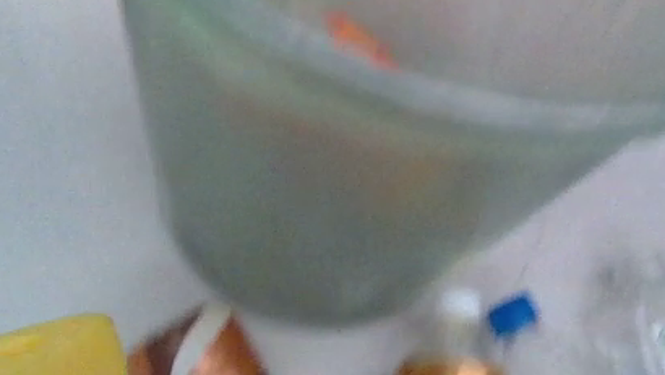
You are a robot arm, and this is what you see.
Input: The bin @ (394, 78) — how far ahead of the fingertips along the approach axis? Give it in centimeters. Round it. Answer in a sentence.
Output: The approach depth from the fingertips to the bin @ (394, 78) is about 6 centimeters.
